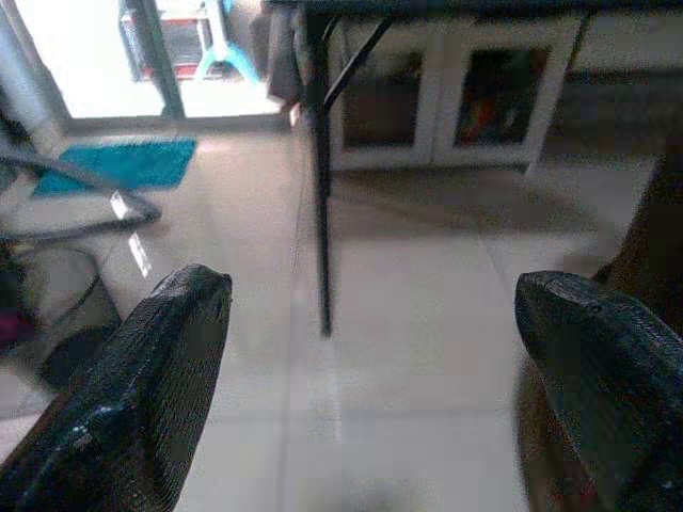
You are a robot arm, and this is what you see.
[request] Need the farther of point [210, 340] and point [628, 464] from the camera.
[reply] point [210, 340]
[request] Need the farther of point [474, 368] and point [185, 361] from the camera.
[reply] point [474, 368]
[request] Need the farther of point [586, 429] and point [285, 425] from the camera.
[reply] point [285, 425]
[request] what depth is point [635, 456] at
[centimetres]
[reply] 6.4 cm
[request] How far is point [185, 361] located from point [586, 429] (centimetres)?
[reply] 7.1 cm
